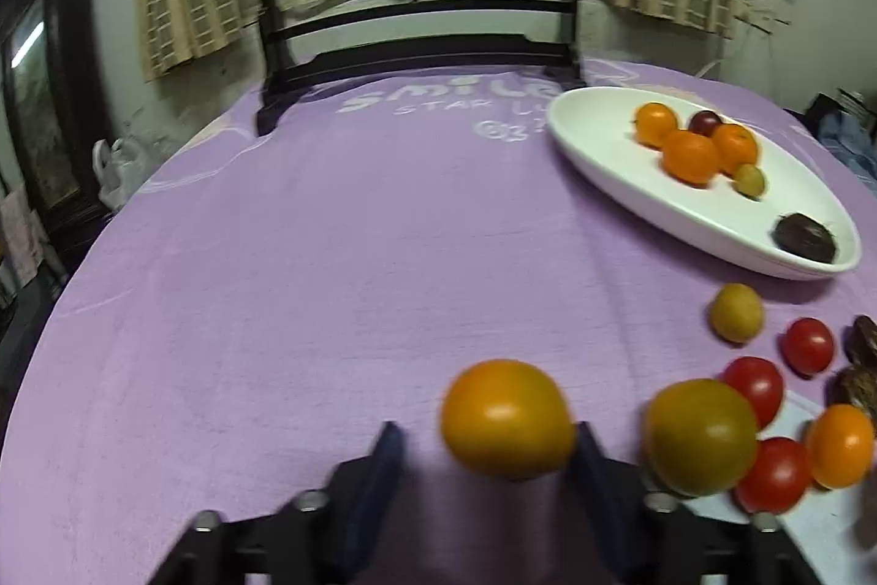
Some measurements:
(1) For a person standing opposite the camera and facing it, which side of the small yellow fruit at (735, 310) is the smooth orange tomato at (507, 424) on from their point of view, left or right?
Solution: Right.
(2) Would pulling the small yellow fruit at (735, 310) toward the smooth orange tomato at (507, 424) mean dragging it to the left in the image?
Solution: Yes.
